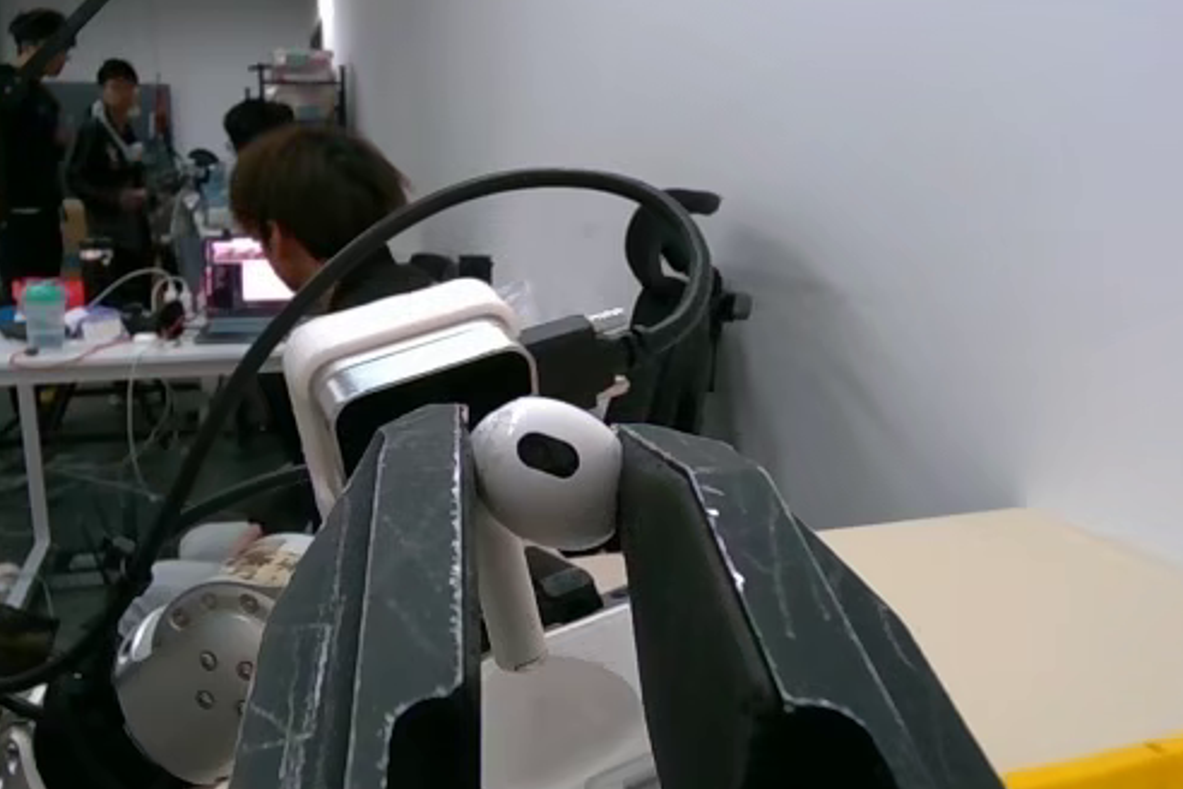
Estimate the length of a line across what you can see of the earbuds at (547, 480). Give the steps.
Physical size: about 1.6 cm
Edges: (547, 398), (547, 547)
Size in pixels = 547 - 398 = 149 px
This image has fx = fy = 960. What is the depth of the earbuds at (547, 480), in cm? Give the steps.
Distance = focal length * physical size / size in pixels = 960 * 1.6 / 149 = 10.3 cm
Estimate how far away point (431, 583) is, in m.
0.067
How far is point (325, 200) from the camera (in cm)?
116.3
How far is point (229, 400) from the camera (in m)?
0.253
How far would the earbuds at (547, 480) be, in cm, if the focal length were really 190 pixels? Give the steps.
Distance = focal length * physical size / size in pixels = 190 * 1.6 / 149 = 2.0 cm
